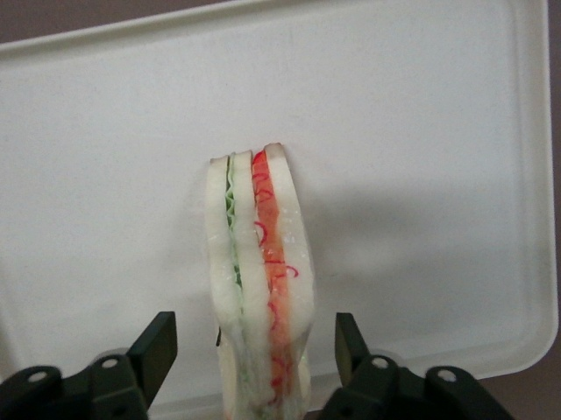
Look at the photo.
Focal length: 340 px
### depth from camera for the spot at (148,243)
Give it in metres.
approx. 0.220 m

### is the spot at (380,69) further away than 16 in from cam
no

